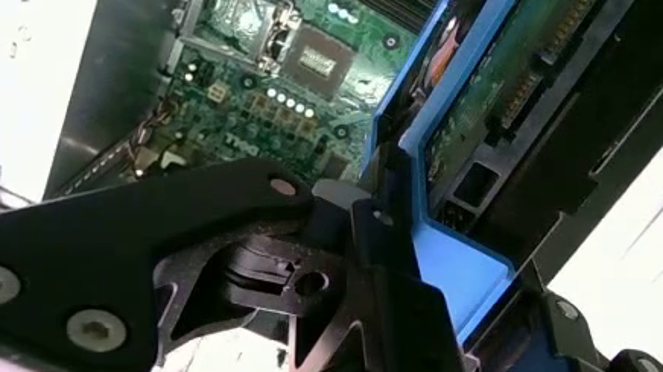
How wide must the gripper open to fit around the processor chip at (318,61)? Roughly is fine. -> 0.04 meters
